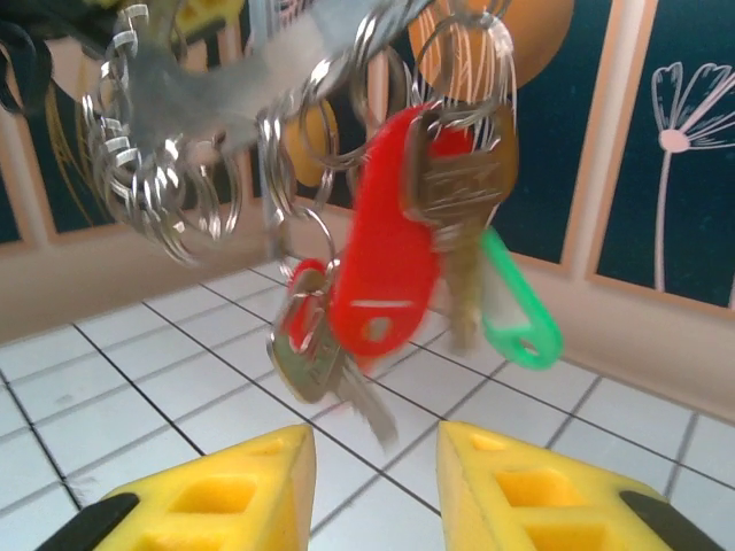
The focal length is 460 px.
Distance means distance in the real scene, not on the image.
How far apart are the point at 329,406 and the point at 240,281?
381mm

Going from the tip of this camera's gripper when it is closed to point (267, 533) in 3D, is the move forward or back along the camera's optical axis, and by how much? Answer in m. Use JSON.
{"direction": "back", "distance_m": 0.036}

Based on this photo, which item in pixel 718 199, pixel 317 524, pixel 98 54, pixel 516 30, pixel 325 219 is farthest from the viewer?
pixel 325 219

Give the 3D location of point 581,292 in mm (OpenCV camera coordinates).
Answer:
(276, 15, 582)

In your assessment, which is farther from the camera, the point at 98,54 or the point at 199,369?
the point at 199,369

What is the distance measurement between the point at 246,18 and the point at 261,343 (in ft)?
1.954

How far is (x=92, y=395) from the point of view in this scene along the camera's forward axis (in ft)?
1.662

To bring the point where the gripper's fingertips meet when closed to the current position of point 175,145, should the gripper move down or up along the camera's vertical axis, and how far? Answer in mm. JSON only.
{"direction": "up", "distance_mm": 64}

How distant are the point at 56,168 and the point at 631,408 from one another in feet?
2.712

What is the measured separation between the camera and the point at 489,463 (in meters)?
0.071

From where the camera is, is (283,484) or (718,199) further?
(718,199)

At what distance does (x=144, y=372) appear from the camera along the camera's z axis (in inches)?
21.64

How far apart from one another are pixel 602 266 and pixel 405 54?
406mm

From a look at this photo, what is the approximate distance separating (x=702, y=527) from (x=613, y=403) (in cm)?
15.4

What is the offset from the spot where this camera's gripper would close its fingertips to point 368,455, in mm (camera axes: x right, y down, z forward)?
(-1, 133, 339)

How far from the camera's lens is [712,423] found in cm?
47.9

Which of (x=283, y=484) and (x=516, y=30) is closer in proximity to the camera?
(x=283, y=484)

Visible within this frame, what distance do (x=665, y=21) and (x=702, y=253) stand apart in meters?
0.241

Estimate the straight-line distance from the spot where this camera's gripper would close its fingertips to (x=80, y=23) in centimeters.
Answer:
18.9

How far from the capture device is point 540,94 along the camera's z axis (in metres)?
0.552

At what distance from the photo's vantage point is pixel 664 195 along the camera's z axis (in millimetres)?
492

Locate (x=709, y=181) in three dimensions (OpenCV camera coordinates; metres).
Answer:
(0.353, -0.101, 0.463)

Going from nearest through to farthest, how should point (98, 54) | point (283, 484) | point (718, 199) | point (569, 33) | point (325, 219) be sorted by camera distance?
point (283, 484)
point (98, 54)
point (718, 199)
point (569, 33)
point (325, 219)

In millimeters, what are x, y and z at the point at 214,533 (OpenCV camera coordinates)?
(-20, 33, 58)

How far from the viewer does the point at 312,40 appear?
8.2cm

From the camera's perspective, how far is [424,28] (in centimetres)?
63.0

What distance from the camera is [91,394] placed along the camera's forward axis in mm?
508
